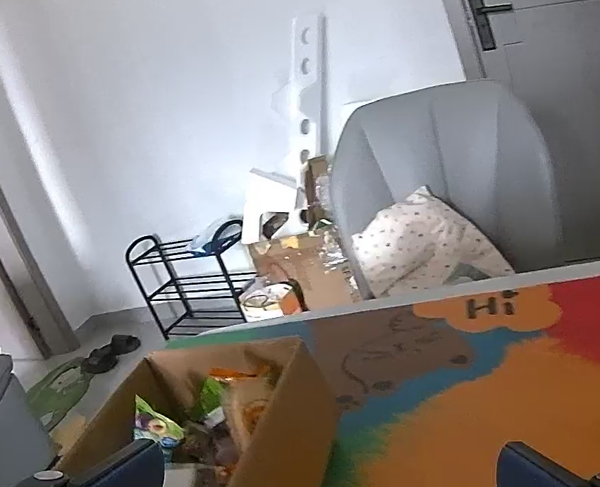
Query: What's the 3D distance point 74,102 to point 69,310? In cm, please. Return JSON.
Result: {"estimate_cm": 122.0}
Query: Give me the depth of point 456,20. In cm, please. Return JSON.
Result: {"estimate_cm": 171.7}
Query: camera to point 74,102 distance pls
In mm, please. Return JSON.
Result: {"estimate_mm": 2416}
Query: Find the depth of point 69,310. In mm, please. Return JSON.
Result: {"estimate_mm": 2901}
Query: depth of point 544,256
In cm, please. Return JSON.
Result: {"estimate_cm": 94.4}
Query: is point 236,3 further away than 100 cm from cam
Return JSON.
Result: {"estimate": true}
